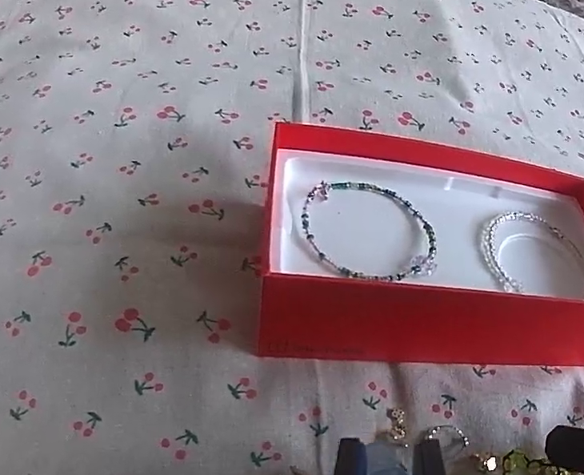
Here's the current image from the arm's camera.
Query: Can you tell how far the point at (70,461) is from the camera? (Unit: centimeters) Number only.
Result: 16.6
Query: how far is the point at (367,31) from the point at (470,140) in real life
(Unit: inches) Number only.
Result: 5.7
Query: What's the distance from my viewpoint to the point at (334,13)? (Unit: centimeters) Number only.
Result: 39.5
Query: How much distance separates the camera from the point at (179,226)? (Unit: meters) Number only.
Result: 0.245
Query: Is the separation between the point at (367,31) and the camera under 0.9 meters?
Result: Yes
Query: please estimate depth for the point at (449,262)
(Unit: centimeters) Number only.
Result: 21.3
